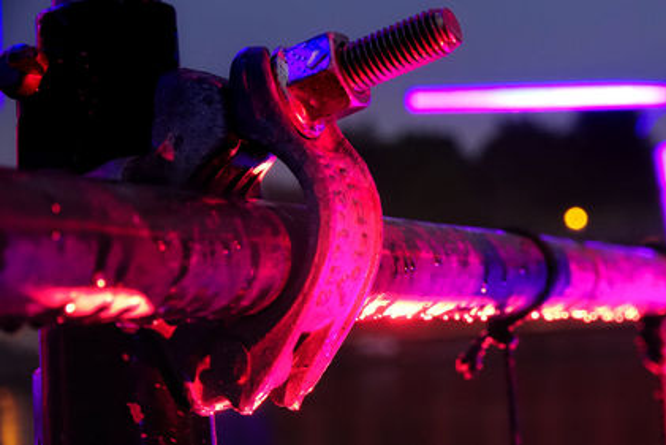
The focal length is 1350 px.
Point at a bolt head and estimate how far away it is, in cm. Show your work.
Location: (321, 79)
Opposite edges: (302, 43), (342, 116)
Span in the image = √((342 − 302)² + (116 − 43)²) = 83 px
Physical span ≈ 2.5 cm
Distance from the camera = focal length × physical span ÷ span in the image = 1350 × 2.5 ÷ 83 = 40.7 cm
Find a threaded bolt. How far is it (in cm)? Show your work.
Location: (399, 48)
Opposite edges: (344, 72), (457, 24)
Span in the image = √((457 − 344)² + (72 − 24)²) = 123 px
Physical span ≈ 3.7 cm
Distance from the camera = focal length × physical span ÷ span in the image = 1350 × 3.7 ÷ 123 = 40.6 cm
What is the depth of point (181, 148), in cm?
40.5
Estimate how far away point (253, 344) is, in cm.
40.4
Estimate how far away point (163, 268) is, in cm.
38.7
